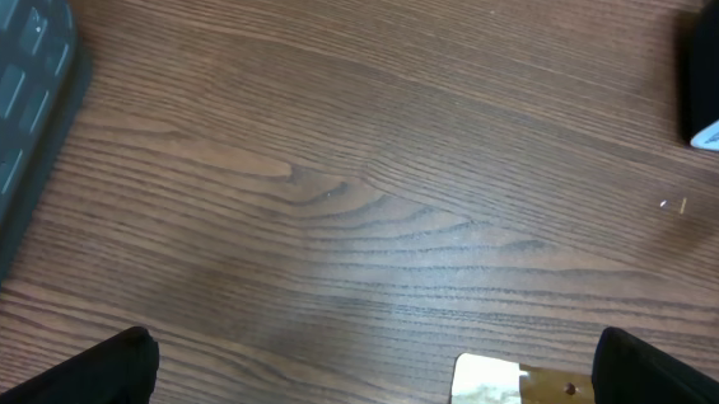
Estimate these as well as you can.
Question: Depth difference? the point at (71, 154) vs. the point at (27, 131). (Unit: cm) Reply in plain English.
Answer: Roughly 5.1 centimetres farther from the camera.

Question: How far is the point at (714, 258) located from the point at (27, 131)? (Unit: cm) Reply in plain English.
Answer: My estimate is 46.3 centimetres.

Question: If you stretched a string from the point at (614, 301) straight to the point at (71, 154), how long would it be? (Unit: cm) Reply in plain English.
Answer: That's roughly 39.0 centimetres.

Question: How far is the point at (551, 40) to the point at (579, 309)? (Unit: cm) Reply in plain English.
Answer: Close to 21.1 centimetres.

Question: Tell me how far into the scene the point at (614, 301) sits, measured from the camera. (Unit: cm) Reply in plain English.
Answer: About 28.9 centimetres from the camera.

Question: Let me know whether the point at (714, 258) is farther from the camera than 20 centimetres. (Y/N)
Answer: Y

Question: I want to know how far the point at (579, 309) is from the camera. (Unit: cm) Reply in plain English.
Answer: It's 28.6 centimetres away.

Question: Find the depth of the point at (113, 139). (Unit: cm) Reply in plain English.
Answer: 28.6 centimetres, roughly.

